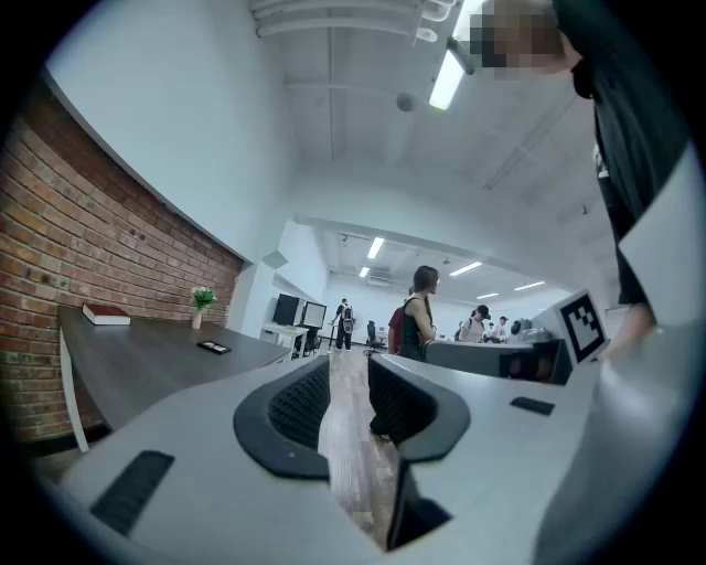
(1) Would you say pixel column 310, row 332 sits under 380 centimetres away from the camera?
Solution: Yes
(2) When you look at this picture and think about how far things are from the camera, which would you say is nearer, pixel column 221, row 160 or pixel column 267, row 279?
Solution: Pixel column 221, row 160
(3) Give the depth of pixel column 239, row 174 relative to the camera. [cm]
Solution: 106 centimetres
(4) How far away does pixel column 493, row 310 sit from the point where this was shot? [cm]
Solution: 450 centimetres
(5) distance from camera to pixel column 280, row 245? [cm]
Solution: 171 centimetres
